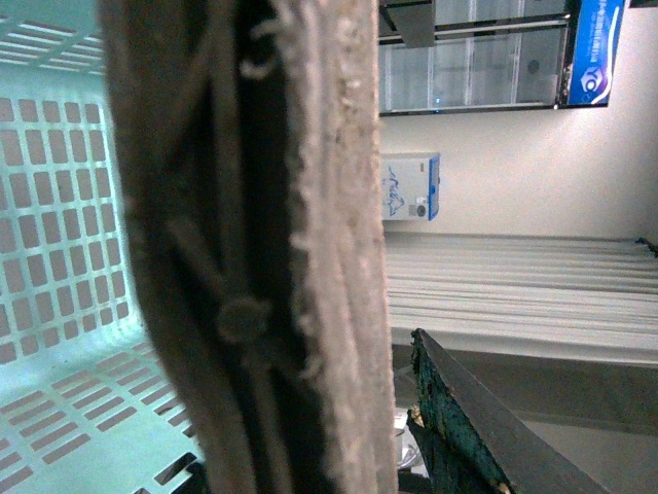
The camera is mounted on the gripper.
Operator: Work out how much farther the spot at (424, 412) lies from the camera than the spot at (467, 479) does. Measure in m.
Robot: ~0.020 m
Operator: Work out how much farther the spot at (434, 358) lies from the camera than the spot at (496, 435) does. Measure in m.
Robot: ~0.020 m
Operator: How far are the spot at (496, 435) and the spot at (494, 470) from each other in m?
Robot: ~0.006 m
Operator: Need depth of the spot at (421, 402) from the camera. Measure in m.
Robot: ~0.092 m
